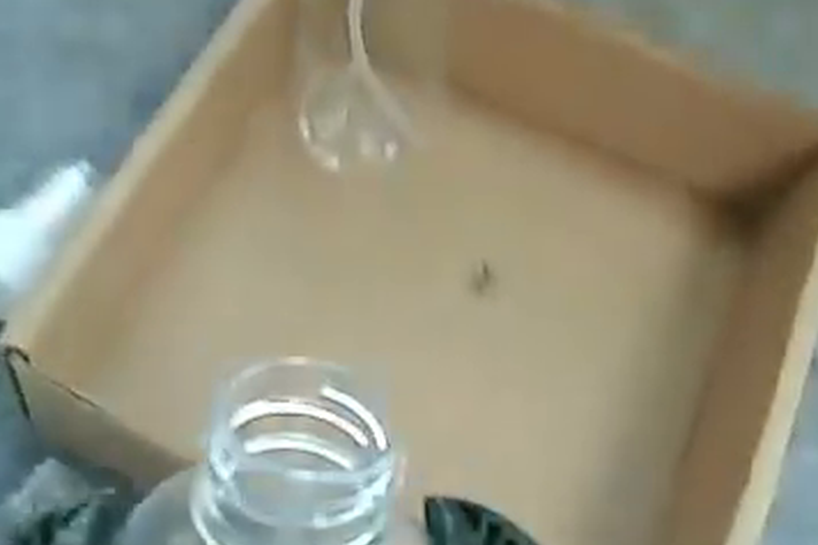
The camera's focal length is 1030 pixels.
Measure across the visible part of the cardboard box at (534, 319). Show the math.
Real span ≈ 15.3 cm
Opposite edges: (135, 150), (788, 427)
Span in pixels = √((788 - 135)² + (427 - 150)²) = 709 px
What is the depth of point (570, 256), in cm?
28.1
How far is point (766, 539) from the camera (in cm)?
25.0
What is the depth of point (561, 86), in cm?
28.4
